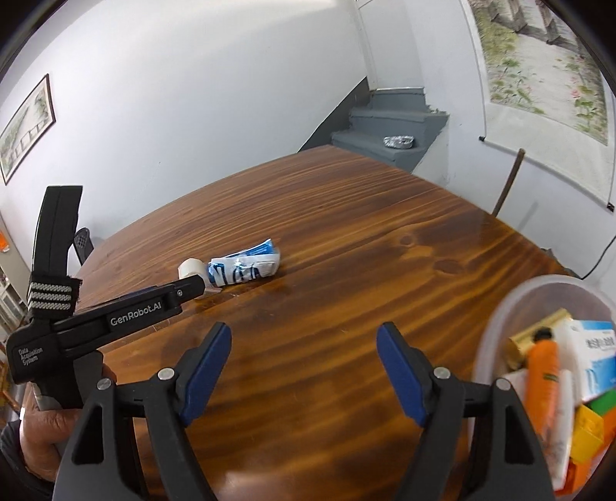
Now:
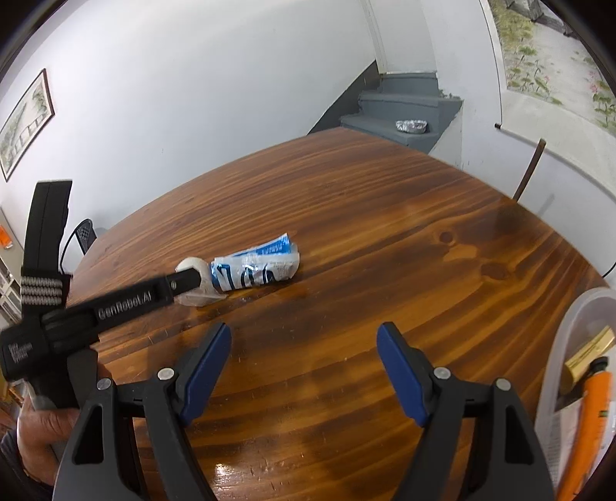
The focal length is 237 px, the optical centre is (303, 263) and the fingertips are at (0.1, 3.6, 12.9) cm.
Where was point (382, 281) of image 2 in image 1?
[348, 276]
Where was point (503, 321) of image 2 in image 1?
[451, 305]
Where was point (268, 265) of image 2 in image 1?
[254, 263]
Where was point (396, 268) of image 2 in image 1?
[360, 265]
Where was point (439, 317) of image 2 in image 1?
[393, 302]
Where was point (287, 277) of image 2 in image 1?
[270, 273]
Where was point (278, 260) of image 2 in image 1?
[263, 260]
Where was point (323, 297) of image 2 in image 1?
[299, 289]
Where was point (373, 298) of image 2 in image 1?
[339, 288]
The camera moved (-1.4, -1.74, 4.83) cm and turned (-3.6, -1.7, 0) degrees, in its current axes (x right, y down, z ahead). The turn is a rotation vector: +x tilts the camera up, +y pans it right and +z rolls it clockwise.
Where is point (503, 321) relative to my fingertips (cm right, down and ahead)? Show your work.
Same point in image 1: (451, 305)
Lens distortion: too large to triangulate
Estimated depth ≈ 12.7 cm
Right of the camera ≈ 15.1 cm
Down from the camera ≈ 4.4 cm
From the fingertips = (right, down, depth) - fingertips = (15.1, 4.4, 12.7) - (0.1, 3.6, 12.9) = (15.0, 0.8, -0.2) cm
Between the fingers? no
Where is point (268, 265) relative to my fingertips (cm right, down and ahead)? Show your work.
Same point in image 1: (254, 263)
Lens distortion: small
Without the rotation = (254, 263) rotated by (3.6, 1.7, 0) degrees = (261, 248)
Parallax in y = 248 - 265 = -17 px
Pixels from centre = 248 - 263 = -15 px
Depth = (focal length × move down - pixels from centre × move ahead) / parallax = (237 × (-1.74) - (-15) × 4.83) / (-17) = (-412.38 - (-72.45)) / (-17) = -339.93 / (-17) = 20.0 cm
Right of the camera = (x - centre x) × depth / focal length = (268 - 303) × 20.0 / 237 = -3.0 cm
Down from the camera = (y - centre y) × depth / focal length = (265 - 263) × 20.0 / 237 = 0.2 cm
From the fingertips = (right, down, depth) - fingertips = (-3.0, 0.2, 20.0) - (0.1, 3.6, 12.9) = (-3.1, -3.4, 7.1) cm
Between the fingers? no
